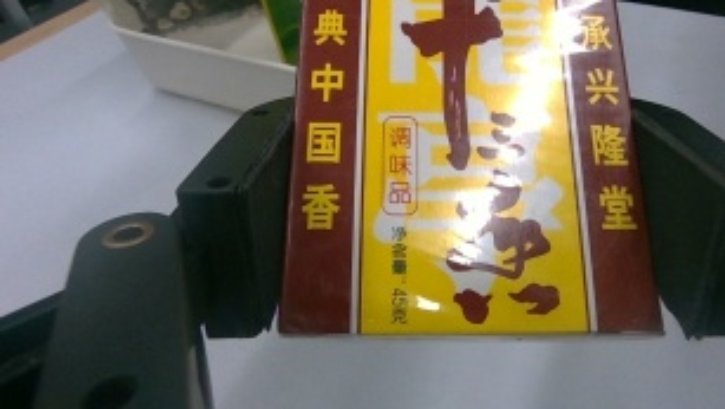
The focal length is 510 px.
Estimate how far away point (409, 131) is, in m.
0.079
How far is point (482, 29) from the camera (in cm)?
8.5
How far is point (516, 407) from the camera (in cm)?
17.8
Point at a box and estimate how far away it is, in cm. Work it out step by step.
Pixel: (468, 232)
Endpoints: (298, 107), (629, 107)
Span in pixels = 629 - 298 = 331 px
Real span ≈ 5.2 cm
Depth = focal length * real span / span in pixels = 510 * 5.2 / 331 = 8.0 cm
